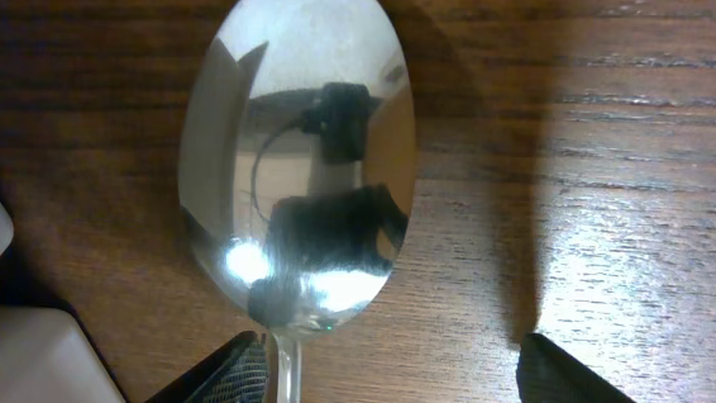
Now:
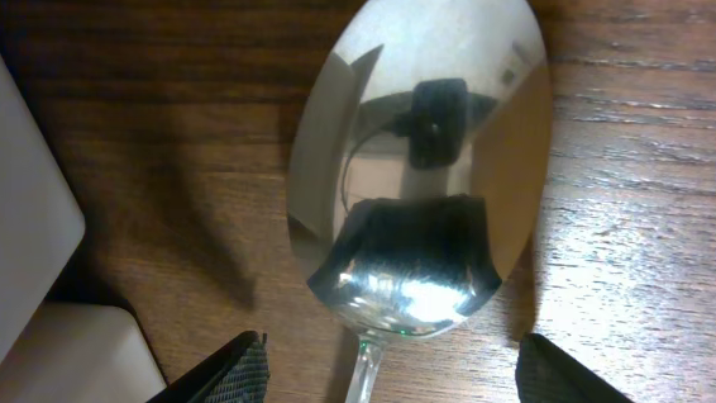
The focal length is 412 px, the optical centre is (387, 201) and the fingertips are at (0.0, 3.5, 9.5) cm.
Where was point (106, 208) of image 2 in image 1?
[34, 213]
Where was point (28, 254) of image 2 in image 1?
out of view
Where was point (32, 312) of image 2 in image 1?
out of view
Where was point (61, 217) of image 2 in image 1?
out of view
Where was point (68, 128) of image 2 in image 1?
out of view
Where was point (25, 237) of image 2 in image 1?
out of view
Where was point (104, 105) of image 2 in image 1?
[16, 114]
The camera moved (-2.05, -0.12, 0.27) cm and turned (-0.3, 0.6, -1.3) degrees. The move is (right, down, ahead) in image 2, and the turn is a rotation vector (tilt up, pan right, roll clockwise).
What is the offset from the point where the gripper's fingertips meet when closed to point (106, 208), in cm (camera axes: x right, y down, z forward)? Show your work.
Same point in image 1: (34, 213)
Lens distortion: small
Corrected for the turn = (34, 213) rotated by (0.3, -0.6, 1.3) degrees = (26, 203)
Shift in x = 26 - 106 = -80 px
Pixels from centre = 26 - 387 = -361 px
Depth = (focal length × move right - pixels from centre × move ahead) / shift = (412 × (-2.05) - (-361) × 0.27) / (-80) = (-844.6 - (-97.47)) / (-80) = -747.13 / (-80) = 9.3 cm
Right of the camera = (x - centre x) × depth / focal length = (106 - 387) × 9.3 / 412 = -6.3 cm
Down from the camera = (y - centre y) × depth / focal length = (208 - 201) × 9.3 / 412 = 0.2 cm
From the fingertips = (right, down, depth) - fingertips = (-6.3, 0.2, 9.3) - (0.0, 3.5, 9.5) = (-6.3, -3.3, -0.2) cm
Between the fingers? no
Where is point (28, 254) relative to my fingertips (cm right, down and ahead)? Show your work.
Same point in image 1: out of view, so can't triangulate
Depth ≈ 7.7 cm
Right of the camera = (x - centre x) × depth / focal length = (28 - 387) × 7.7 / 412 = -6.7 cm
Down from the camera = (y - centre y) × depth / focal length = (254 - 201) × 7.7 / 412 = 1.0 cm
From the fingertips = (right, down, depth) - fingertips = (-6.7, 1.0, 7.7) - (0.0, 3.5, 9.5) = (-6.7, -2.5, -1.8) cm
Between the fingers? no
